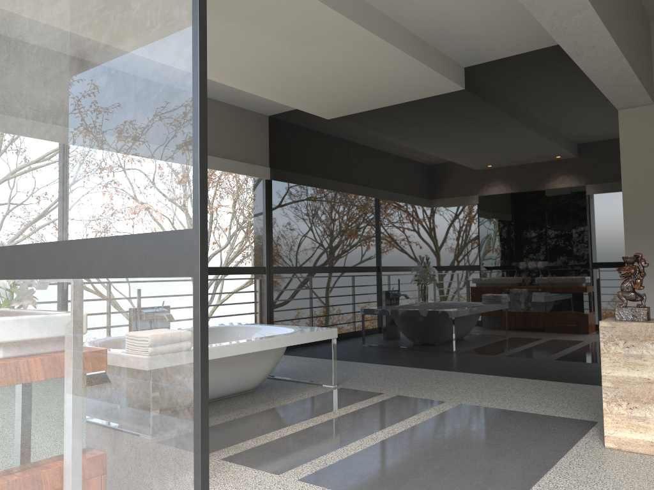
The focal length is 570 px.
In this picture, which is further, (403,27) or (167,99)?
(403,27)

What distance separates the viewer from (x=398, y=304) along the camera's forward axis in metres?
5.97

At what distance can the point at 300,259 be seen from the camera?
268 inches

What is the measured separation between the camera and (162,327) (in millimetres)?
1716

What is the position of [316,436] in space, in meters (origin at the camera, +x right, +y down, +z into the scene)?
(-0.06, 1.20, 3.44)

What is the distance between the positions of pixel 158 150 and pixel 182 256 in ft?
7.28

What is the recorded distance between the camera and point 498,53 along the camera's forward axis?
17.3 feet

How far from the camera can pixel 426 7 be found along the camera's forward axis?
4313 millimetres

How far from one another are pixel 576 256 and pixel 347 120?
289cm

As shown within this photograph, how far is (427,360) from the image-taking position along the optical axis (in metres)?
5.73

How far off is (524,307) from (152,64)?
3735 mm

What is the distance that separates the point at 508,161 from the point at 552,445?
9.41 ft

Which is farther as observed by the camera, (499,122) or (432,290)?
(432,290)

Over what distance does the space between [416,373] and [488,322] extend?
85 centimetres

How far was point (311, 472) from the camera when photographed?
9.26 feet

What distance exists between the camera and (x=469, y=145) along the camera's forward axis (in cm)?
555

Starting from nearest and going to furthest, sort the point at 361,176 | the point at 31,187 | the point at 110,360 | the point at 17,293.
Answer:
the point at 110,360, the point at 17,293, the point at 31,187, the point at 361,176

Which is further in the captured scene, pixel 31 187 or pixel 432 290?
pixel 432 290

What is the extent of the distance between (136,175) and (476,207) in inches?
123

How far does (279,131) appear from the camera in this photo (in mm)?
7079

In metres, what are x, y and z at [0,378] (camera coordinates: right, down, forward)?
(-1.46, 0.62, 2.54)

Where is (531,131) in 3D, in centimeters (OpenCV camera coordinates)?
(187, -99, 519)

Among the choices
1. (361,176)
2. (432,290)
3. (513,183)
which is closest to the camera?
(513,183)
